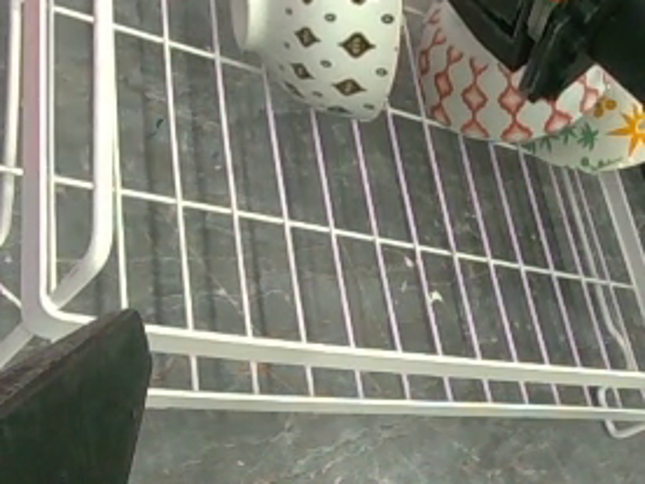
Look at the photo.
pixel column 127, row 370 z distance from camera (cm) = 14.2
pixel column 181, row 26 distance to camera (cm) = 49.3
depth of pixel column 75, row 368 (cm) = 12.3
